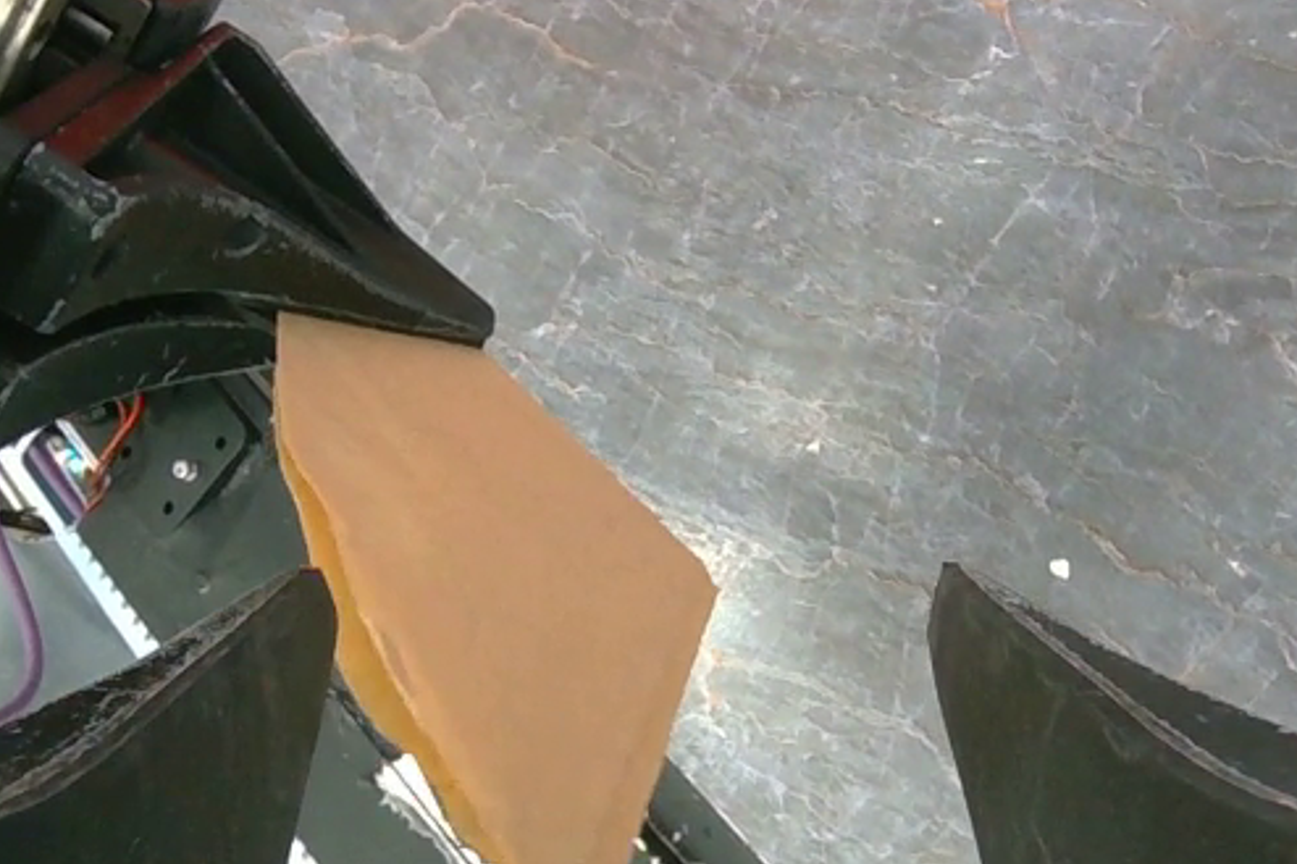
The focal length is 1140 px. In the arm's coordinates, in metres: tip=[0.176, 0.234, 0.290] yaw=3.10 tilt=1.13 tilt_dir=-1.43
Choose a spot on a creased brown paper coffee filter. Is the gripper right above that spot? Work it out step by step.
Creased brown paper coffee filter: pixel (521, 589)
Spot straight below the gripper: (918, 660)
Gap right in the image ≈ -0.034 m
Gap up in the image ≈ 0.006 m
Image right, in the arm's axes = (cos(yaw), sin(yaw)) = (cos(3.10), sin(3.10)) = (-0.999, 0.042)
Image up, in the arm's axes = (-sin(yaw), cos(yaw)) = (-0.042, -0.999)
Move = gap right · image right + gap up · image up = -0.034 · (-0.999, 0.042) + 0.006 · (-0.042, -0.999) = (0.034, -0.007) m
New position = tip + move = (0.176, 0.234) + (0.034, -0.007) = (0.210, 0.227) m
Distance to move = √(0.034² + (-0.007)²) = 0.035 m
Lined up (within 0.02 m)? 0.035 ≥ 0.02, so no
